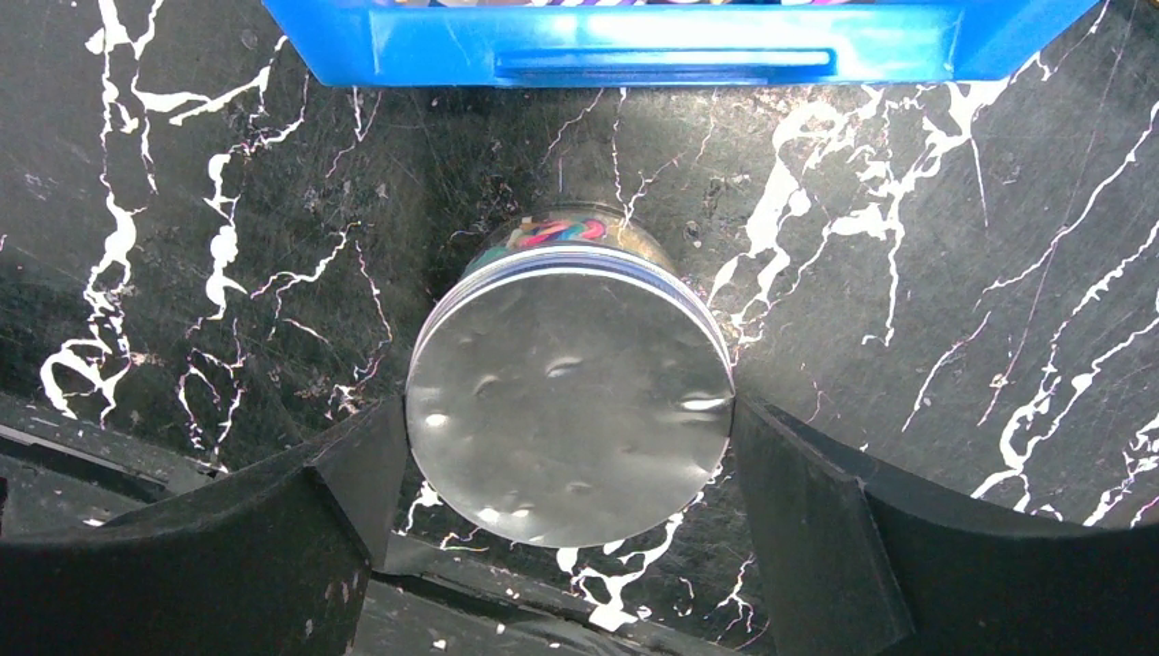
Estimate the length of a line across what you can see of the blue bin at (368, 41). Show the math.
Actual span ~ 15.0 cm
Edge pixels: (293, 43), (1047, 43)
Apparent span = 1047 - 293 = 754 px
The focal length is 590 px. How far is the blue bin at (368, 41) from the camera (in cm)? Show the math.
Distance from the camera = focal length * actual span / apparent span = 590 * 15.0 / 754 = 11.7 cm
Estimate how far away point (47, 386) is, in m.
0.217
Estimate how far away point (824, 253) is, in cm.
20.2
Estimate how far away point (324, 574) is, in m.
0.097
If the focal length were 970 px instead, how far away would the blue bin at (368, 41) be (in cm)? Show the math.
Distance from the camera = focal length * actual span / apparent span = 970 * 15.0 / 754 = 19.3 cm
